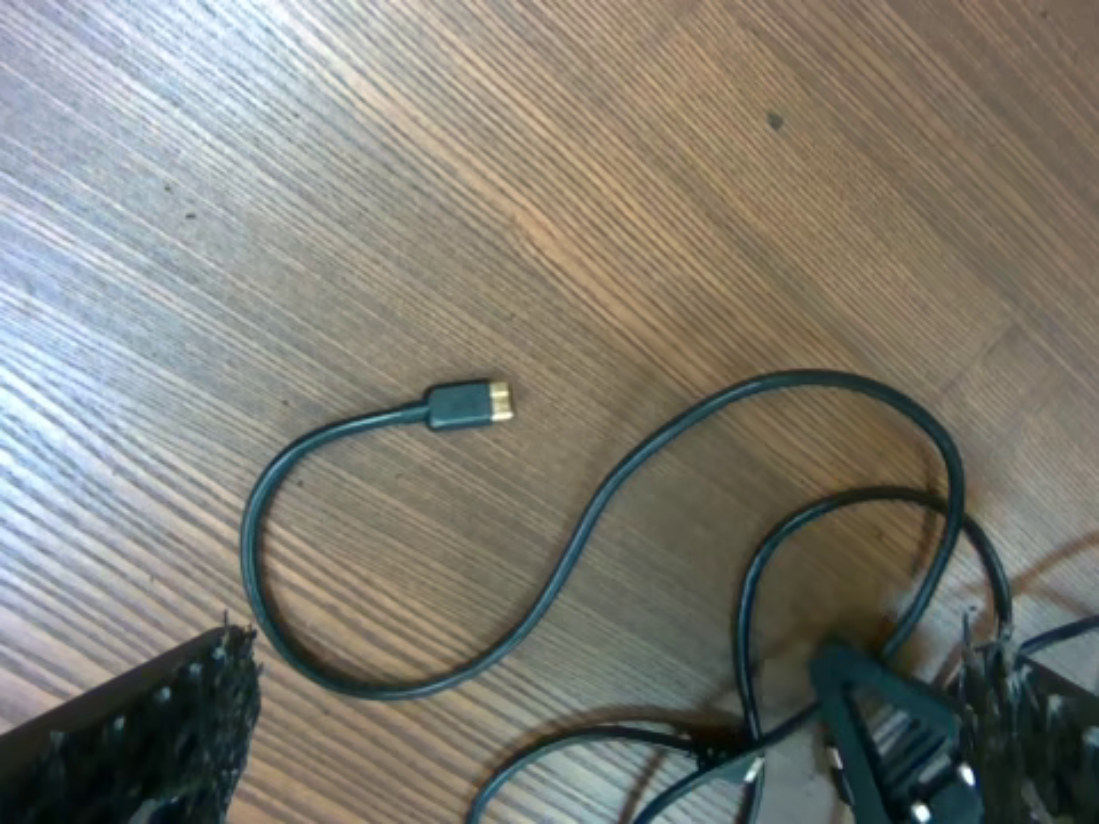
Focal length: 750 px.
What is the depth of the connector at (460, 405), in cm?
24.1
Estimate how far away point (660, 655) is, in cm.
29.1
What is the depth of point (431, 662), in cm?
27.3
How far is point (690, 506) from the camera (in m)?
0.275
